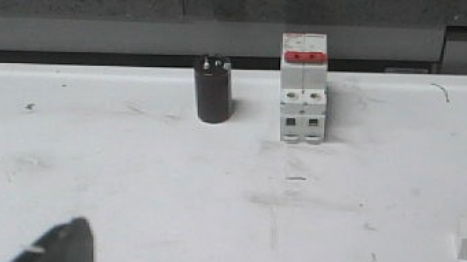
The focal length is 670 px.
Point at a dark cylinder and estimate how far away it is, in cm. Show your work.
Pixel: (212, 67)
Edge pixels: (211, 55), (214, 122)
Size in the image = sqrt((214 - 211)^2 + (122 - 55)^2) = 67 px
True size: about 5.7 cm
Distance from the camera = focal length * true size / size in the image = 670 * 5.7 / 67 = 57.0 cm
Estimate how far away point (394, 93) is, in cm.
58.8
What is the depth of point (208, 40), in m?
0.607
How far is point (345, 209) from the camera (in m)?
0.486
